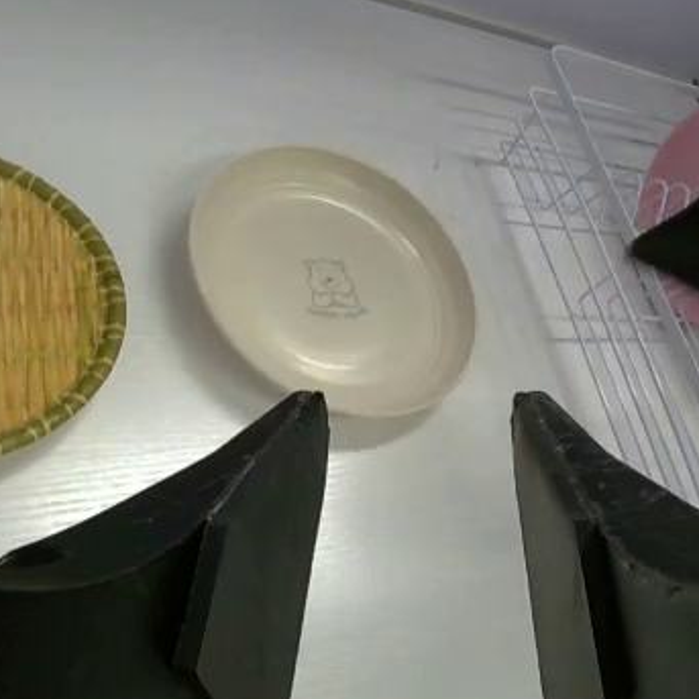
[INFO] gap fingertips the cream plate at column 331, row 280: 376 mm
